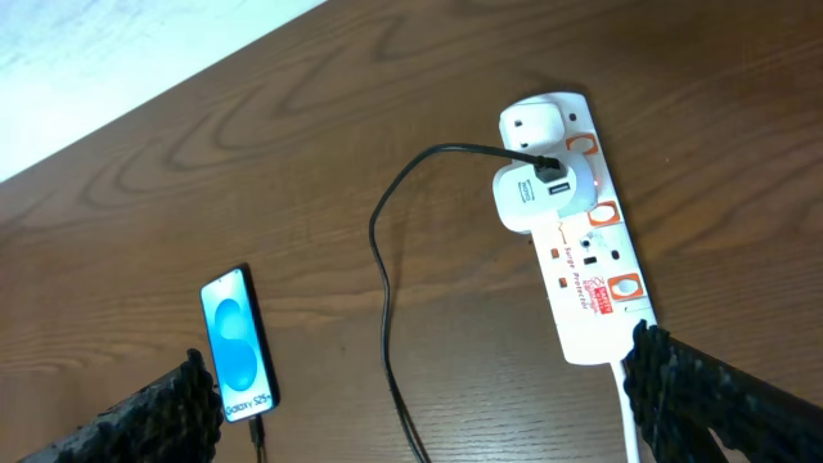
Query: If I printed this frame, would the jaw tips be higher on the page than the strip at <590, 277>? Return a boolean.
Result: False
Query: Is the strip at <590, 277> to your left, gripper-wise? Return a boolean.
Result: False
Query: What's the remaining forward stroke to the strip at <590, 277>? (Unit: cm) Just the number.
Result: 18.6
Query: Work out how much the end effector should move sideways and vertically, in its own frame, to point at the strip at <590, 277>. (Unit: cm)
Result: 13.0 to the right / 8.4 down
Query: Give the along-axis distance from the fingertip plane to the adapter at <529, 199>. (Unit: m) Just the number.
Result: 0.203
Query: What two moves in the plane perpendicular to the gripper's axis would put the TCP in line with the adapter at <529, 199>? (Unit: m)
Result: 0.084 to the right / 0.031 down
